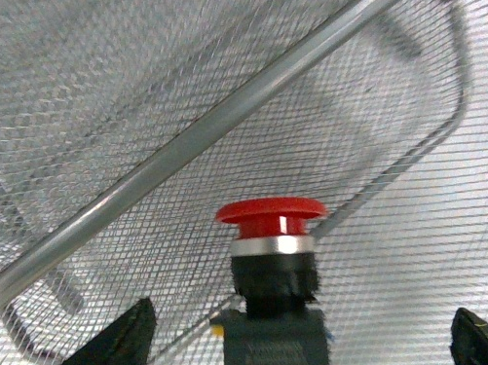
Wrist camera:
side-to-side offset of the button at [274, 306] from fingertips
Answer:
0.5 cm to the left
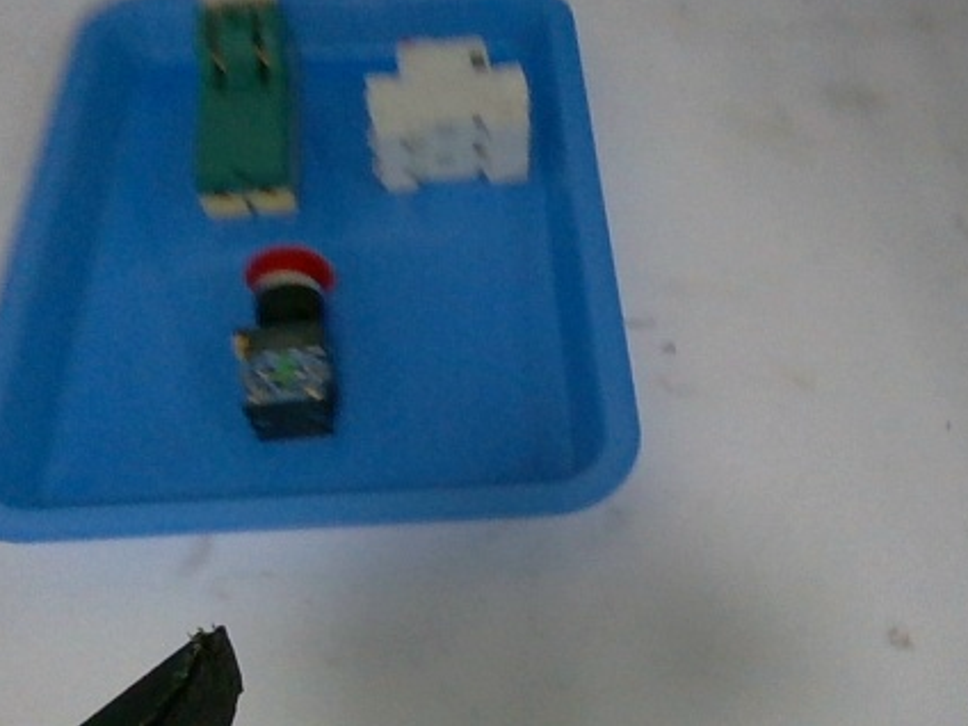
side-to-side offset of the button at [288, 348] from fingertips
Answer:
9.2 cm to the left
